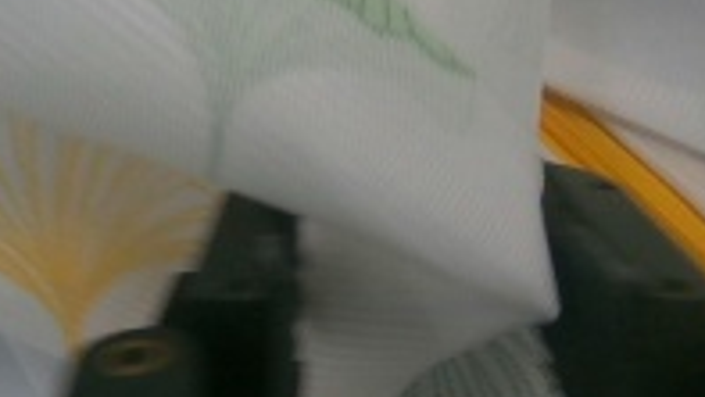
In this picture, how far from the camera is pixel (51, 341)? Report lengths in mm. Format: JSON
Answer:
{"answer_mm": 106}
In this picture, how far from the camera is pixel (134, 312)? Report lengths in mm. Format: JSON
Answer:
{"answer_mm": 108}
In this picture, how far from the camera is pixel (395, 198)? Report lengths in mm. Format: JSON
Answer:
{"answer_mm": 90}
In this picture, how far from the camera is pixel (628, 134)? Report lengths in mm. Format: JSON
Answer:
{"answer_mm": 128}
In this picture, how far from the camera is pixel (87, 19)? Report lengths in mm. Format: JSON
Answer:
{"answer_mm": 82}
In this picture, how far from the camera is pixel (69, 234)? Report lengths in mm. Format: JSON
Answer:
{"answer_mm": 114}
